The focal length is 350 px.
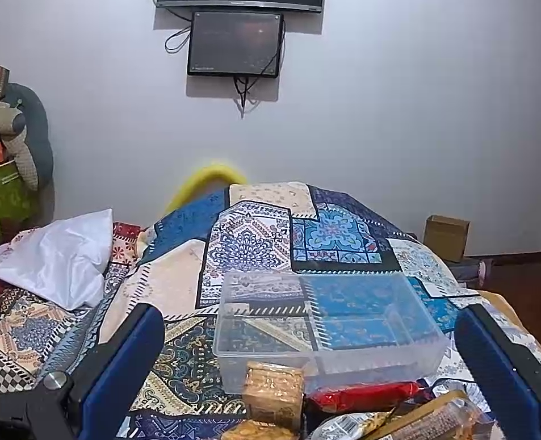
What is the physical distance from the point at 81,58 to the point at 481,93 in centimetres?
201.2

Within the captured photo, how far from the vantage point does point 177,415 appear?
1.063ft

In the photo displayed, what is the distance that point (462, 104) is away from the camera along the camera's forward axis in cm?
150.4

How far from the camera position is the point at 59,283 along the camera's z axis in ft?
2.65

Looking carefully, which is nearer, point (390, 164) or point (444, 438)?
point (444, 438)

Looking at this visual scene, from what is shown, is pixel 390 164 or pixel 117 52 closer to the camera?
pixel 117 52

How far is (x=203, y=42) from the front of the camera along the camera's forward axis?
1306mm

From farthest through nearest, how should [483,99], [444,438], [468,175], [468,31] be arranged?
[468,175], [483,99], [468,31], [444,438]

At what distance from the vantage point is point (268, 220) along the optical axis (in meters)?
0.75

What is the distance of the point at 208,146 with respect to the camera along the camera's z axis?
1.55m

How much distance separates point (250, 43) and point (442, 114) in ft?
3.23

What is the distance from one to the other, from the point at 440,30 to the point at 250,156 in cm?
112.2

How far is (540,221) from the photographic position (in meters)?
1.78

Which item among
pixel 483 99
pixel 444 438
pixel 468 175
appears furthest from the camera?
pixel 468 175

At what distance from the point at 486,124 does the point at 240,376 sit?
1.81m

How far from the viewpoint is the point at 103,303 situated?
558mm

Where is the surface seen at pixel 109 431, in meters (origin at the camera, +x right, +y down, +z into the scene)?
(-0.043, 0.054, 0.070)

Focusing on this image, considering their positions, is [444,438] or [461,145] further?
[461,145]

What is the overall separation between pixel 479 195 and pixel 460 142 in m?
0.34

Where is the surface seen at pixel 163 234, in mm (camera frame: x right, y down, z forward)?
(-262, 35, 823)

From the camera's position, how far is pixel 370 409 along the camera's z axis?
28.0 centimetres

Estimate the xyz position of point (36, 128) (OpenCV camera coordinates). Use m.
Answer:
(-1.144, -0.420, 1.364)

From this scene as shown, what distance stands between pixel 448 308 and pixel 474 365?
500 mm
